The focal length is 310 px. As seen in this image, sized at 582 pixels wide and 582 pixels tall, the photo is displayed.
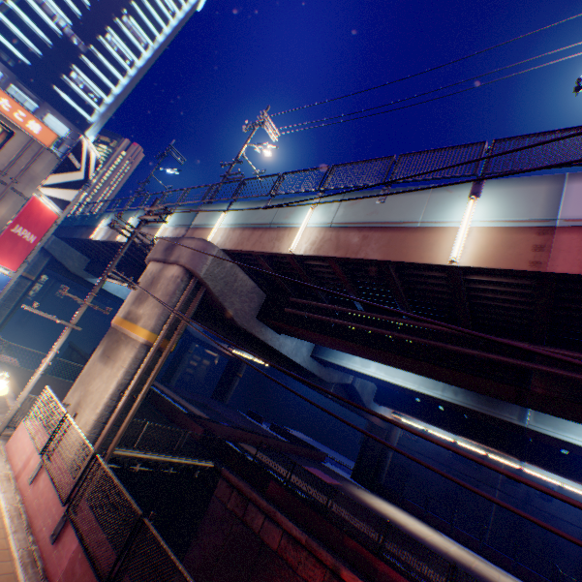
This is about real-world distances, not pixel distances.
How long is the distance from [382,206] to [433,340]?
442cm

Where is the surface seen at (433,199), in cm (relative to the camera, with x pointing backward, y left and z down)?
(-843, -385, -249)

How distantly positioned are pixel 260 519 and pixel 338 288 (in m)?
12.1

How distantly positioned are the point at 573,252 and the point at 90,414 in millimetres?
14386

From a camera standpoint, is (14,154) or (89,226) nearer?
(14,154)

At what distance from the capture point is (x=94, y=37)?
136 feet

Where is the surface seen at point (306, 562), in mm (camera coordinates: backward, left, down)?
(-13006, -656, 11516)

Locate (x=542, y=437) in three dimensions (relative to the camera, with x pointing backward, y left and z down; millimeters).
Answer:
(-12165, -9932, 5768)

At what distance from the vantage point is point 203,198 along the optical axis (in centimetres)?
1615

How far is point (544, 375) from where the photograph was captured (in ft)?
26.5

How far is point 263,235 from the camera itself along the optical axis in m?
11.9

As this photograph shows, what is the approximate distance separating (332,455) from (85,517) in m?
47.2

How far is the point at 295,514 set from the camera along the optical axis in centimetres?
1436

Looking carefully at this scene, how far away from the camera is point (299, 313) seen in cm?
1311

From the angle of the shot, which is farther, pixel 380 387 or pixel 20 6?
pixel 20 6

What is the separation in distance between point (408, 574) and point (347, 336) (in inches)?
357

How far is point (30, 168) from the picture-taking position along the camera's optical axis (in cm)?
1701

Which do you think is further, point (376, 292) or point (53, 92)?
point (53, 92)

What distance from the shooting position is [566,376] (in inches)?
298

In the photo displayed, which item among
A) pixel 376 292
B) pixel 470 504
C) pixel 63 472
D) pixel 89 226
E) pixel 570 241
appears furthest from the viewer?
pixel 470 504

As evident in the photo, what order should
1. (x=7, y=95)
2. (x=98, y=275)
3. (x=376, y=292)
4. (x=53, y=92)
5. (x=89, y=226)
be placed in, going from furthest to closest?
(x=53, y=92) > (x=98, y=275) > (x=89, y=226) > (x=7, y=95) > (x=376, y=292)

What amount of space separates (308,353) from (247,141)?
13.2m

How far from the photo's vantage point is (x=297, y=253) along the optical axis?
33.9 feet
